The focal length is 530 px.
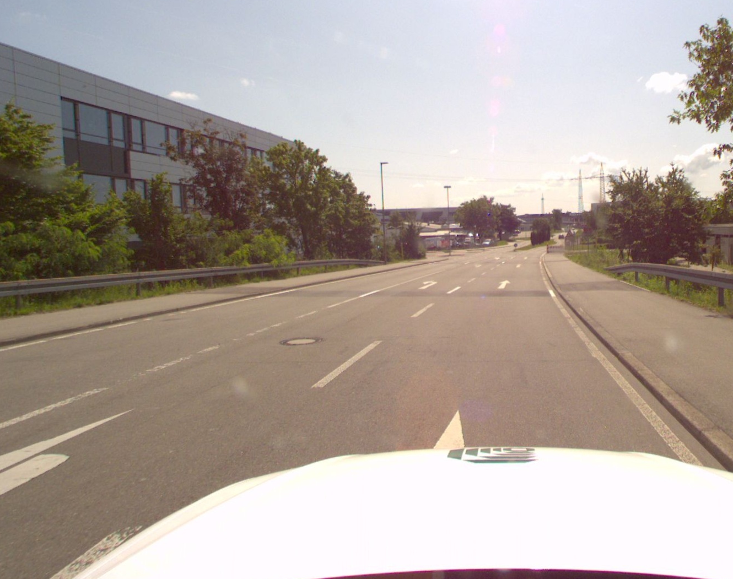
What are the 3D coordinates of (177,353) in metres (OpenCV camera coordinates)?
(-2.55, 0.87, 8.58)

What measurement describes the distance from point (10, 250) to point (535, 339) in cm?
1368

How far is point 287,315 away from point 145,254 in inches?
524

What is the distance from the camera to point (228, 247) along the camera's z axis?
83.7ft

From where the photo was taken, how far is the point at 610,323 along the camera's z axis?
8.89m

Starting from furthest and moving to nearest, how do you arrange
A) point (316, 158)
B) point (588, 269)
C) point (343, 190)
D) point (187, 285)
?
1. point (343, 190)
2. point (316, 158)
3. point (588, 269)
4. point (187, 285)

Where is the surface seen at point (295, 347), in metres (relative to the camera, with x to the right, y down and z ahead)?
(-0.96, 0.85, 8.66)

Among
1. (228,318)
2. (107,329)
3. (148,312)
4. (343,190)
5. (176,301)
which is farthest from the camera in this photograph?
(343,190)

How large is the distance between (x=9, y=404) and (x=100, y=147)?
36.0 m

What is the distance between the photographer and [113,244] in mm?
18110

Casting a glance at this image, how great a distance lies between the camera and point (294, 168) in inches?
1408

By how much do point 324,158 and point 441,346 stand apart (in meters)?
29.6

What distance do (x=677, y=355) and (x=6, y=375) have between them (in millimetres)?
8323

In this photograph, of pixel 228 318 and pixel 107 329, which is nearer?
pixel 107 329

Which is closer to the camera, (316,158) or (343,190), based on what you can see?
(316,158)

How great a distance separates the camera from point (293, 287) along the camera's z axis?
2178 centimetres

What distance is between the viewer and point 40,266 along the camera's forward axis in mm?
16116

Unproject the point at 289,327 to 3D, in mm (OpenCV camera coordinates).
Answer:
(-1322, 698, 10967)

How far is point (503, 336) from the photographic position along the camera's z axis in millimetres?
8862

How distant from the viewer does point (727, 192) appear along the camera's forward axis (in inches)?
457

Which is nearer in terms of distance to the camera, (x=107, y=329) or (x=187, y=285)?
(x=107, y=329)

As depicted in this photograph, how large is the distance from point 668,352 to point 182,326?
9236 mm

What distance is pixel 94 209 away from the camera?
1865cm
